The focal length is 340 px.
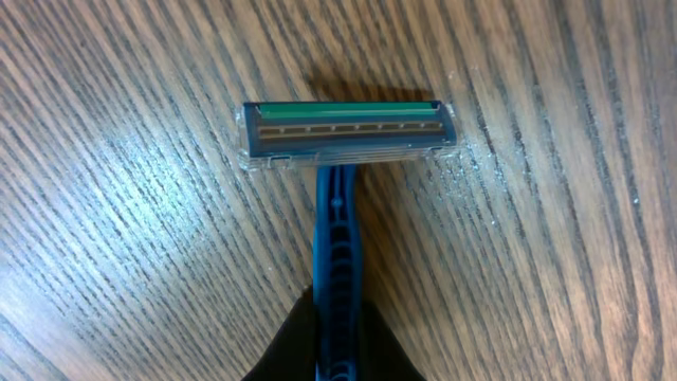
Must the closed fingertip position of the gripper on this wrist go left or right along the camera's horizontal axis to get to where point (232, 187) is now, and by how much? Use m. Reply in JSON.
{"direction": "left", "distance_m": 0.025}

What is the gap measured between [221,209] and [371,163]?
0.039 meters

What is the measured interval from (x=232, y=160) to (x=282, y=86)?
2.1 cm

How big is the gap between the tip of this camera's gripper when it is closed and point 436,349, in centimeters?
3.1

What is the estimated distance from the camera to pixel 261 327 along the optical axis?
97 mm

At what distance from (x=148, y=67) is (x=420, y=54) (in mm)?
59

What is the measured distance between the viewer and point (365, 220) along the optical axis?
85mm

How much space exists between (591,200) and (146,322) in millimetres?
122

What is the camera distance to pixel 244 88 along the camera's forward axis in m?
0.075

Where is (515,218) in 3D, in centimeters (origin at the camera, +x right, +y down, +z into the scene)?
(4.3, 0.7, 8.4)

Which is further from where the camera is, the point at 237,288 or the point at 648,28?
the point at 237,288

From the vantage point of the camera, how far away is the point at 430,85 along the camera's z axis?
7.4 centimetres

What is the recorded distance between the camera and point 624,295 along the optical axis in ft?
0.297

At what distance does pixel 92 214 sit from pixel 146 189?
0.055 feet

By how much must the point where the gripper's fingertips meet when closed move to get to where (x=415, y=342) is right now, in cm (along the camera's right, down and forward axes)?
(2.2, 0.9, 0.2)

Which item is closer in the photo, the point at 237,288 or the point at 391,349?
the point at 391,349

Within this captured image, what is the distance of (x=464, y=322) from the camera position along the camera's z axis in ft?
0.310

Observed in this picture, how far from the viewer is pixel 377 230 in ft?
0.282

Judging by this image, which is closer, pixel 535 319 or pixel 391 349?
pixel 391 349

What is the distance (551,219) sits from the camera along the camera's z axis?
0.084m

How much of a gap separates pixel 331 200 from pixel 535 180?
0.159ft

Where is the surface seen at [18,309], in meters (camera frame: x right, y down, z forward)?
(-0.091, 0.034, 0.097)

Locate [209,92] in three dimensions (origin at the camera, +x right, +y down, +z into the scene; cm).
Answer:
(-2.9, -2.2, 7.6)

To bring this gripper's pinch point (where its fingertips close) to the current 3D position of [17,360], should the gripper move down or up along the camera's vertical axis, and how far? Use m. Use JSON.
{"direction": "down", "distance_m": 0.017}

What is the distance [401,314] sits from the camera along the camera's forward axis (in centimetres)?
9.4
